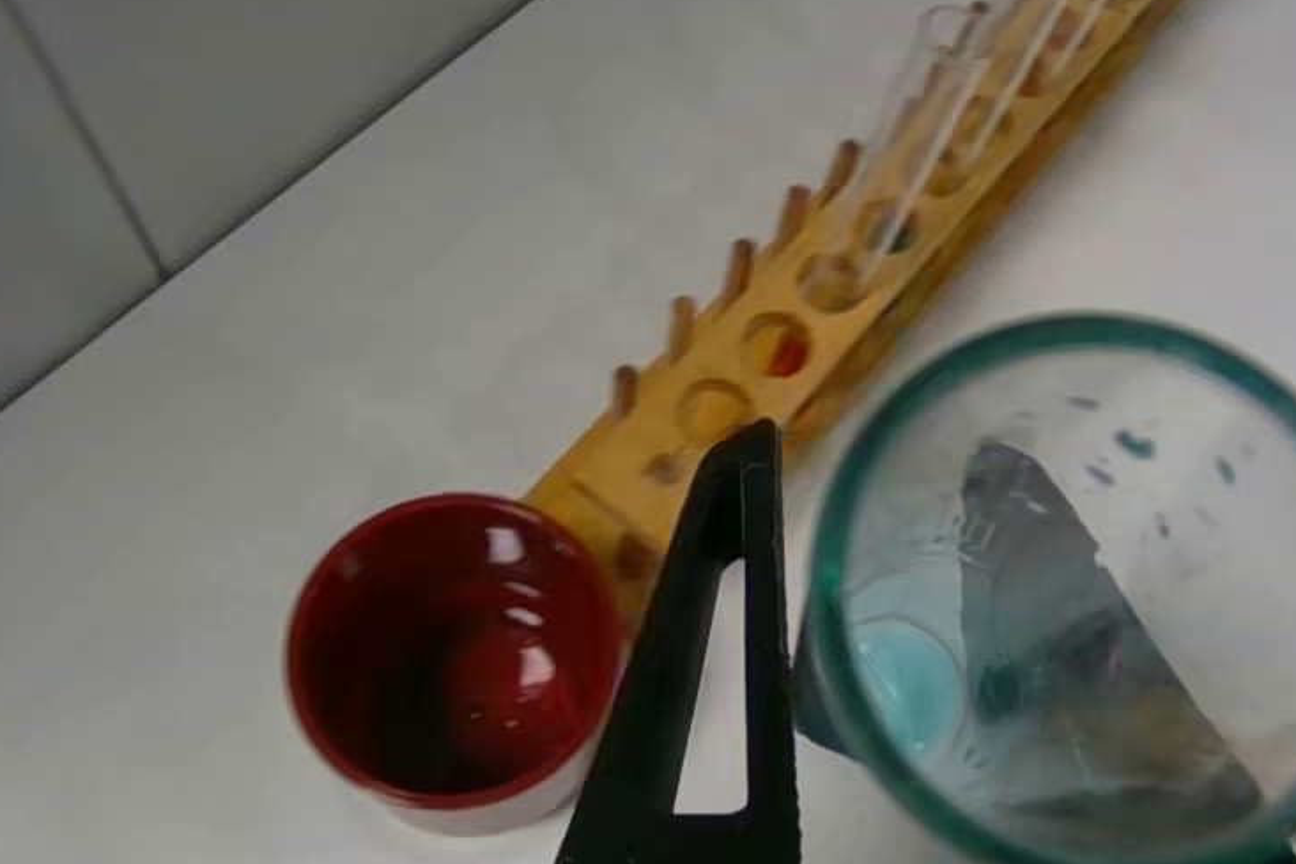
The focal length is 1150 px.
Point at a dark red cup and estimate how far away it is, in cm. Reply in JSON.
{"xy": [455, 647], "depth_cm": 36.3}
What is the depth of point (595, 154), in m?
0.458
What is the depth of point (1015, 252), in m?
0.473
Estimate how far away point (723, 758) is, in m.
0.371
